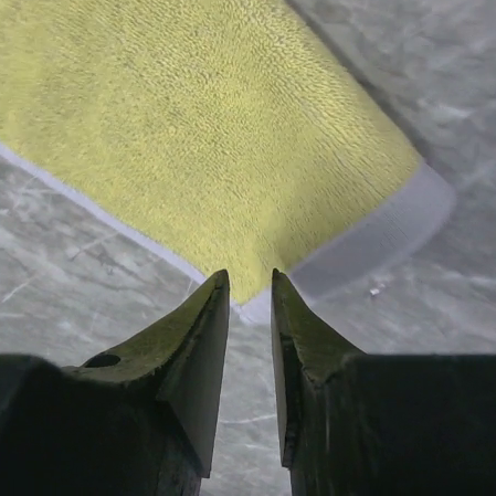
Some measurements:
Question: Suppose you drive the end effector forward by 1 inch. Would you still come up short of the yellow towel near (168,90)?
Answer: yes

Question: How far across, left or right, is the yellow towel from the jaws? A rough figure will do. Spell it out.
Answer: left: one inch

